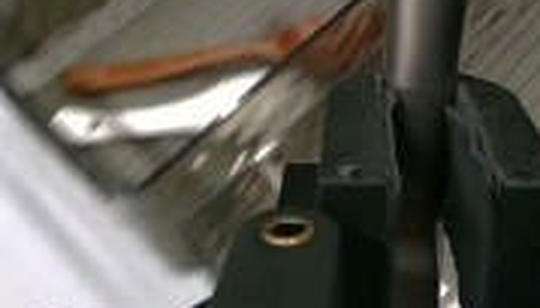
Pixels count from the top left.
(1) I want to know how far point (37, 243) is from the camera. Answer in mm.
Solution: 320 mm
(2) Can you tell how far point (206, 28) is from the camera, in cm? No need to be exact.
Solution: 37 cm
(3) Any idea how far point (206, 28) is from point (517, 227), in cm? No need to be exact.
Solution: 32 cm
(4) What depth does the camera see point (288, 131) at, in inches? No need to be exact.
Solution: 10 in
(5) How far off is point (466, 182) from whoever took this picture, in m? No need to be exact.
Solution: 0.08 m
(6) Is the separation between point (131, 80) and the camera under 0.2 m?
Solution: nope
